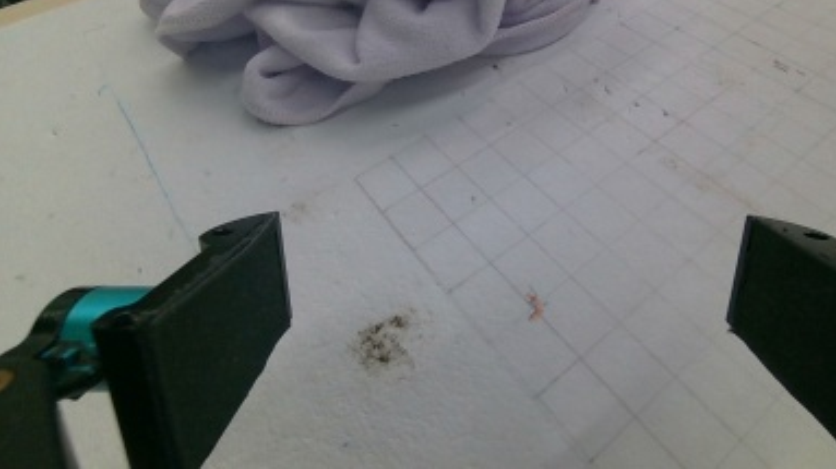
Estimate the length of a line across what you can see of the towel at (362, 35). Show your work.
Actual size ~ 21.3 cm
Edge pixels: (158, 35), (564, 35)
Size in the image = 564 - 158 = 406 px
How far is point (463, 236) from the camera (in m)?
0.191
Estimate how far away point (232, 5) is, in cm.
22.3
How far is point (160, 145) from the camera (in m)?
0.232
